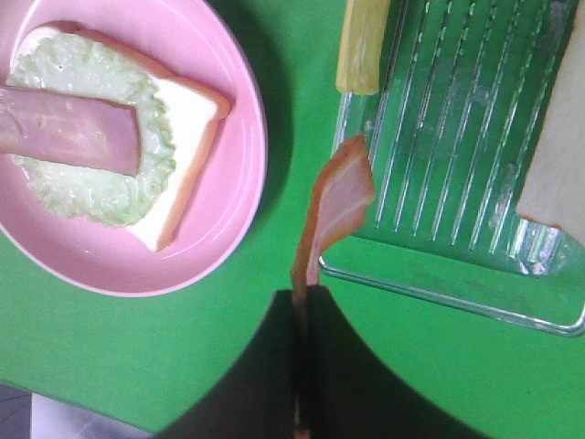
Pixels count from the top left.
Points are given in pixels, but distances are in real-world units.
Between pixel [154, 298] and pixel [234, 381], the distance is 274 mm.
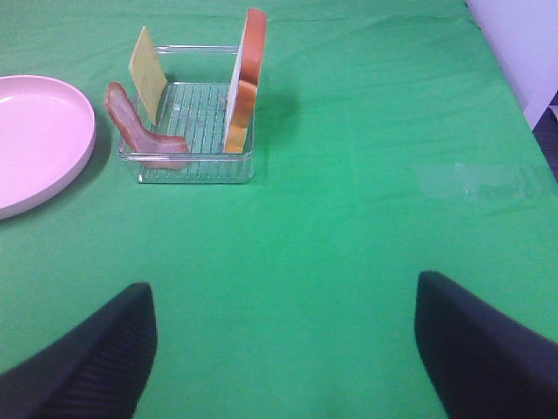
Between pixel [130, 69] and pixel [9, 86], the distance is 178 mm.
